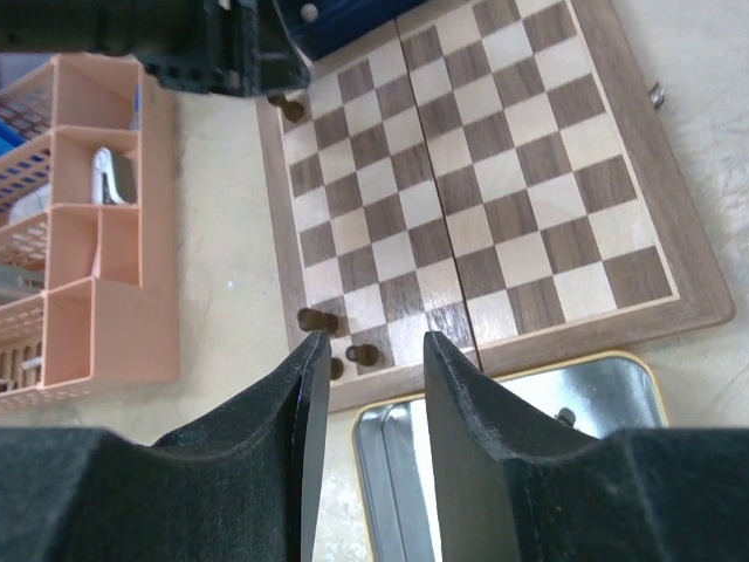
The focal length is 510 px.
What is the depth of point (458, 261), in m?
0.345
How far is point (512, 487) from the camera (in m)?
0.048
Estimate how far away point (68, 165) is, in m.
0.480
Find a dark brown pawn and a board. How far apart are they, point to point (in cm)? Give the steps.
Dark brown pawn: pixel (308, 319), depth ≈ 36.3 cm
Board: pixel (487, 221), depth ≈ 34.1 cm
Gap across the image ≈ 14.0 cm
Depth gap = 36.3 - 34.1 = 2.2 cm
Straight-line distance = √(gap across the image² + depth gap²) = √(14.0² + 2.2²) = 14.2 cm
